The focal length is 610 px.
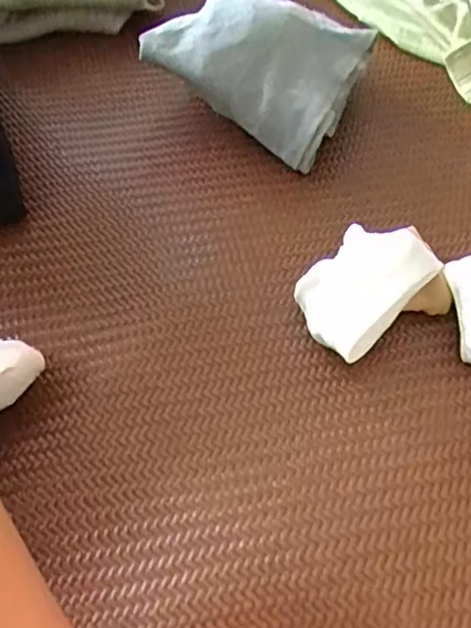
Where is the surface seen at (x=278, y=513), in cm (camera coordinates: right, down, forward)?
(2.5, 11.6, 35.7)

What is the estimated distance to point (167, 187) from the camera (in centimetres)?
50.8

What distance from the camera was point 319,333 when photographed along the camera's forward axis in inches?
15.82

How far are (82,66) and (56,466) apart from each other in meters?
0.416

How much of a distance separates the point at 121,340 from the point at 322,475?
16.5 cm

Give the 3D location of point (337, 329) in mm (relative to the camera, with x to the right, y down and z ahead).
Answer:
(66, 10, 397)

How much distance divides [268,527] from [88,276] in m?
0.228

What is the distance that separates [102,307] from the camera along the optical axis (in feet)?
1.466

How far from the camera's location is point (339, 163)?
1.697ft

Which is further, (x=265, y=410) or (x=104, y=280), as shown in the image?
(x=104, y=280)

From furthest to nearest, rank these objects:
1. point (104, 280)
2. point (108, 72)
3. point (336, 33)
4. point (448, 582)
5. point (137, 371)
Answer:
point (108, 72), point (336, 33), point (104, 280), point (137, 371), point (448, 582)

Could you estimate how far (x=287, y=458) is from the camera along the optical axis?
38.1 centimetres

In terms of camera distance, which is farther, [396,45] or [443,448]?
[396,45]

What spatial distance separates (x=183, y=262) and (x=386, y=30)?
1.140ft

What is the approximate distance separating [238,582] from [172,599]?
3.8 cm

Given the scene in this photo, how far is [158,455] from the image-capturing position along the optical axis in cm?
38.8

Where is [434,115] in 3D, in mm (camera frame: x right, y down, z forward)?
(180, -180, 548)

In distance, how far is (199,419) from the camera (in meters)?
0.399

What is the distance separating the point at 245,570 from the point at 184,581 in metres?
0.035

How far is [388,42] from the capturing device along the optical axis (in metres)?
0.608

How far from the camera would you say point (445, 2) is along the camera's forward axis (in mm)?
621

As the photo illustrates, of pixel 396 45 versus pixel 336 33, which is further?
pixel 396 45

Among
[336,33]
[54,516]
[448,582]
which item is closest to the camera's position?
[448,582]
